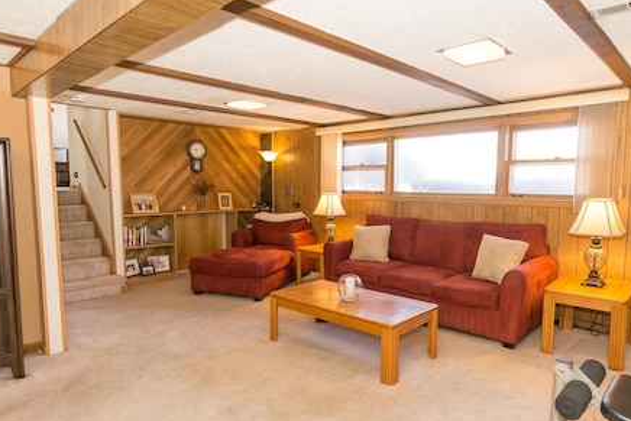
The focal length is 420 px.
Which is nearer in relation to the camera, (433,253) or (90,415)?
(90,415)

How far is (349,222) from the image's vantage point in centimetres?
582

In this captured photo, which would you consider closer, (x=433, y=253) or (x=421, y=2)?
(x=421, y=2)

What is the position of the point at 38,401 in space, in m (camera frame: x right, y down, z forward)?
(-1.67, 1.16, 2.67)

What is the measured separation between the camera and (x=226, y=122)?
6092 millimetres

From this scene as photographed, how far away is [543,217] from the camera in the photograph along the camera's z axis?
399 centimetres

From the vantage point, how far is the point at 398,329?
277cm

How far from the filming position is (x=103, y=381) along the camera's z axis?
2917 mm

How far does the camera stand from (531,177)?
415cm

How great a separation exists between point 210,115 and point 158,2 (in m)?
3.98

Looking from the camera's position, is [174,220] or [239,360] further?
[174,220]

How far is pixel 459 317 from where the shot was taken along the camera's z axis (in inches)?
140

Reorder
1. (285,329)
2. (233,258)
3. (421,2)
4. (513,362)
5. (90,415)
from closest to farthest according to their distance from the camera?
1. (421,2)
2. (90,415)
3. (513,362)
4. (285,329)
5. (233,258)

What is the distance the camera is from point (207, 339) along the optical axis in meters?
3.64

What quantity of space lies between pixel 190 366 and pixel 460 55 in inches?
112

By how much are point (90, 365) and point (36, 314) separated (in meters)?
0.71

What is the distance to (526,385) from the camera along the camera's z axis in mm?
2659

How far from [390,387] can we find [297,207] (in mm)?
4079

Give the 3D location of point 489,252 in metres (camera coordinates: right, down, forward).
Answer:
(1.59, 0.38, 3.72)

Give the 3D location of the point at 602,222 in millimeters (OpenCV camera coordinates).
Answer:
(2289, 94, 3202)

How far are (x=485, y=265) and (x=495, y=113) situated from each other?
160 cm

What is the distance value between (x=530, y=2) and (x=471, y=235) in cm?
262

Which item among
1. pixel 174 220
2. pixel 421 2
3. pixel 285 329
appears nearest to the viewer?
pixel 421 2
